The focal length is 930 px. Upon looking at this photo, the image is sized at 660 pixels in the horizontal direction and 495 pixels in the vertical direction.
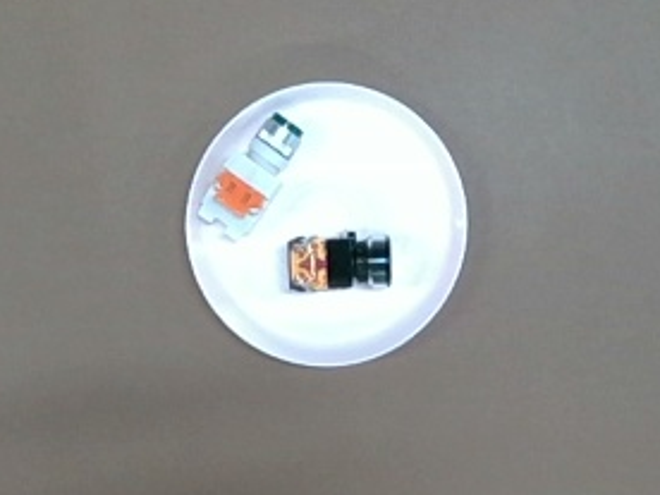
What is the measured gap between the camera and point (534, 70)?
2.053 ft

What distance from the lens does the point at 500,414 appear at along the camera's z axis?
0.630 metres

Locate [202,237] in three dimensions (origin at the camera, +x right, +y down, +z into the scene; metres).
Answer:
(-0.085, -0.005, 0.618)

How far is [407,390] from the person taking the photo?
630 millimetres

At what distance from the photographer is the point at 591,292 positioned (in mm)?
628

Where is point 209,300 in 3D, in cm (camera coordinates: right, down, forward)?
(-8.3, 3.6, 63.1)

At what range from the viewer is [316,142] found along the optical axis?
62.4 cm

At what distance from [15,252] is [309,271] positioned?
20.3 cm

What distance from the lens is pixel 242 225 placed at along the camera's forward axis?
607 mm

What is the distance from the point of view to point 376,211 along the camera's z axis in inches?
24.60

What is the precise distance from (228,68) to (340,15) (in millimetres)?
81

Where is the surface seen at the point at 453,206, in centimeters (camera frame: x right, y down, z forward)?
(8.0, -2.5, 61.7)

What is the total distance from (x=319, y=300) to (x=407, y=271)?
6.2 centimetres

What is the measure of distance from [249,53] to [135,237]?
14.4cm

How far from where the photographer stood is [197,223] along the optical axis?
0.615 m

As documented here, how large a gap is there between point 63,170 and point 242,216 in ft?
0.431

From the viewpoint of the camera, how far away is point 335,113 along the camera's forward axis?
0.621 m

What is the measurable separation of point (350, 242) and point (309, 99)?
0.096 metres
